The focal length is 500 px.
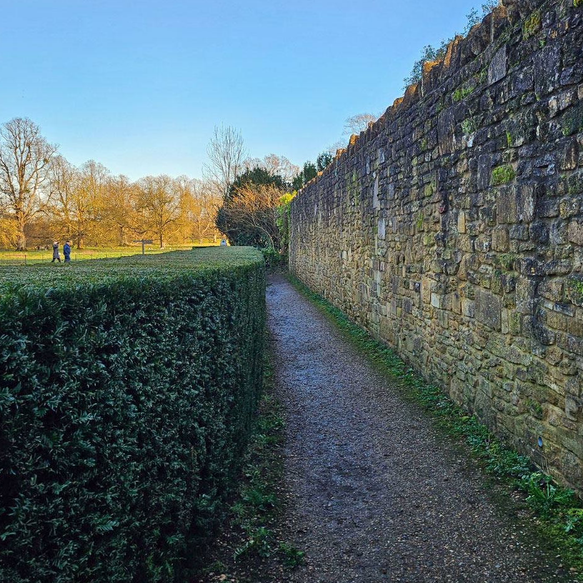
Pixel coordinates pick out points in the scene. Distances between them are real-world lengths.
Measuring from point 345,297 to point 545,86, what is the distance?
26.8 ft

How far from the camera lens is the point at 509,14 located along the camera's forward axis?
13.6 ft

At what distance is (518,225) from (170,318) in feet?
9.61

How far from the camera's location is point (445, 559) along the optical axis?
304cm

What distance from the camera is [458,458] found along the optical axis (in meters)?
4.34

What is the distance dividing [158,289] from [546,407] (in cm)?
295

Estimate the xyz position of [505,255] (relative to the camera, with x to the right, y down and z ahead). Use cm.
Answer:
(188, -32, 433)

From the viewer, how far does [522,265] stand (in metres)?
4.05

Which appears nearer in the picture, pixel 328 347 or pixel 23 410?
pixel 23 410

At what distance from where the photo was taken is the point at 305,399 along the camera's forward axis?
20.7 ft

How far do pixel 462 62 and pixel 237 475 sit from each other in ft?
15.2

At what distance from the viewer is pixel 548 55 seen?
3573 mm

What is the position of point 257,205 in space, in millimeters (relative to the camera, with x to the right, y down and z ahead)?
(-2007, -5073, 29510)

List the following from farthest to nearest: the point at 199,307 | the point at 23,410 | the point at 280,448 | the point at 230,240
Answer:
the point at 230,240 > the point at 280,448 > the point at 199,307 > the point at 23,410

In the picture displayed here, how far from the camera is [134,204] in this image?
43.7 metres

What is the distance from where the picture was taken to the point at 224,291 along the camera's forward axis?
4.18 metres

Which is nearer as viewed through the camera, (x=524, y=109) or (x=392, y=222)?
(x=524, y=109)

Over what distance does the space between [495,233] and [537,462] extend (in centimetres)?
195

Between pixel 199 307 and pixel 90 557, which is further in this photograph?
pixel 199 307

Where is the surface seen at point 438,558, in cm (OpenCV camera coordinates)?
(88, 159, 305)

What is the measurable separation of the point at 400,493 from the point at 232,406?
1471 mm

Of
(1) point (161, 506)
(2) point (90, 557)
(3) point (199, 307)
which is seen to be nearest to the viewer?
(2) point (90, 557)

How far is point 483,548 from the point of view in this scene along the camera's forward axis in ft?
10.2
